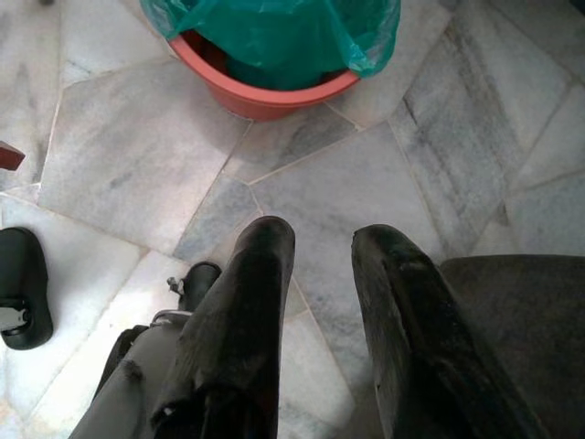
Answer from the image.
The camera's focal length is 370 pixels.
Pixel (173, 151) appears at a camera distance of 0.62 m.
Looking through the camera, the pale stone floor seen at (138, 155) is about 0.62 m away.
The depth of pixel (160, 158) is 0.62 m.
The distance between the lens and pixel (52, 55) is 0.59 m.
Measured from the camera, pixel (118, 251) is 0.61 m away.
